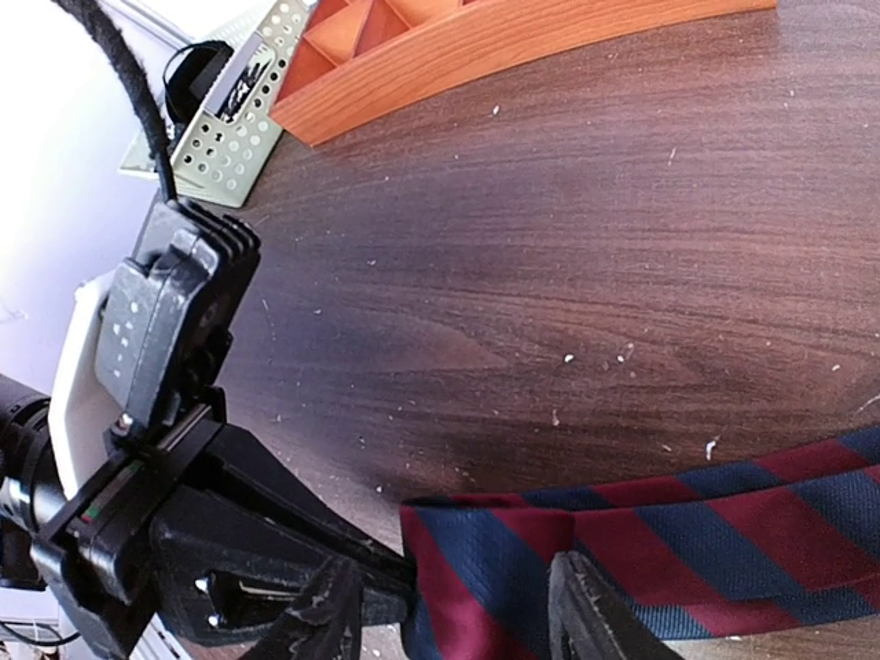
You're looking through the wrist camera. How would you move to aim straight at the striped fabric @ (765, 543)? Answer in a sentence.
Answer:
You point straight at the striped fabric @ (765, 543) after moving 10.1 cm to the right and 2.3 cm down.
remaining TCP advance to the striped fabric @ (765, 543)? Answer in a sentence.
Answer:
The axial distance from the jaws to the striped fabric @ (765, 543) is 1.5 cm.
